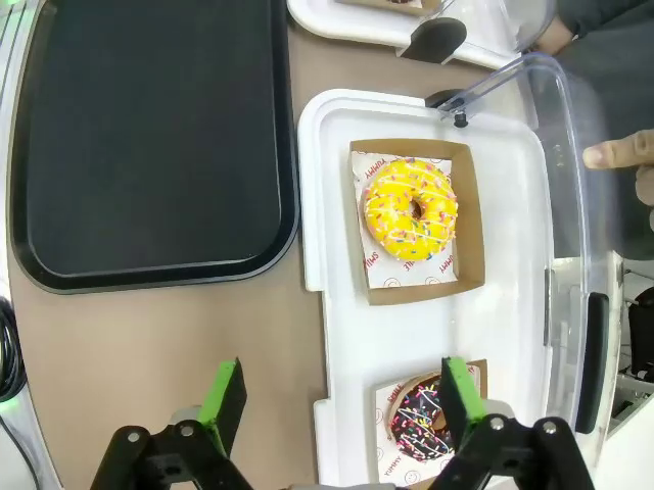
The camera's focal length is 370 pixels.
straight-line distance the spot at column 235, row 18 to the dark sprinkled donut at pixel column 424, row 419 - 42.0 centimetres
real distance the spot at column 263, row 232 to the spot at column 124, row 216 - 12.1 centimetres
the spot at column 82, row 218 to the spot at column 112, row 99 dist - 11.0 centimetres
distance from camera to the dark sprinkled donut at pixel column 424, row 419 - 30.6 centimetres
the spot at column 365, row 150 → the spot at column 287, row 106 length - 7.9 centimetres
